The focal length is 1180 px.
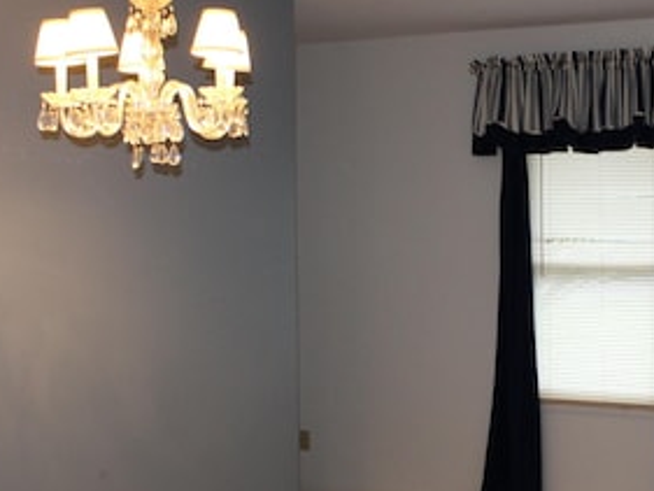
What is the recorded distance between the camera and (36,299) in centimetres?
389

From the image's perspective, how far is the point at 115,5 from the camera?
4148 mm

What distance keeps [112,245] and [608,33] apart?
274 cm

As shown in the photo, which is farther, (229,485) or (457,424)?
(457,424)

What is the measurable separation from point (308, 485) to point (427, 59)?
2458 millimetres

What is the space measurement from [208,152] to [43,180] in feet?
2.59

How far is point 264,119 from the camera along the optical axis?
473 cm

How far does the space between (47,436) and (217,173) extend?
3.91 ft

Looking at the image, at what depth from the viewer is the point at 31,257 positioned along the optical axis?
12.7 feet

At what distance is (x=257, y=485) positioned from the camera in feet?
15.5

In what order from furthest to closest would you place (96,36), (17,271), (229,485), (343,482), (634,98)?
(343,482), (634,98), (229,485), (17,271), (96,36)

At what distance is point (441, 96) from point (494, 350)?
4.42 feet

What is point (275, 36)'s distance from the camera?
15.7 ft

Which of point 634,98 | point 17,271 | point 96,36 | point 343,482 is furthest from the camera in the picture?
point 343,482

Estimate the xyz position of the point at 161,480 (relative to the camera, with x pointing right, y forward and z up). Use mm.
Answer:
(-582, 4333, -841)

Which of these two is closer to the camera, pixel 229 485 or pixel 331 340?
pixel 229 485

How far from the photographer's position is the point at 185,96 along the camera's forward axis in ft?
8.78

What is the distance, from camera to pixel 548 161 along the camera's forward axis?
5.84 metres

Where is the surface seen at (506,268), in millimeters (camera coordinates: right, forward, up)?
(889, 5808, -116)

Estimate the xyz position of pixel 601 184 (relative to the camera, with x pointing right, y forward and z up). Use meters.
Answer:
(1.34, 5.68, 0.30)

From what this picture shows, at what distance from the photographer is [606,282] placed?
5.70 m

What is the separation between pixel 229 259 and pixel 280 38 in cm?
92
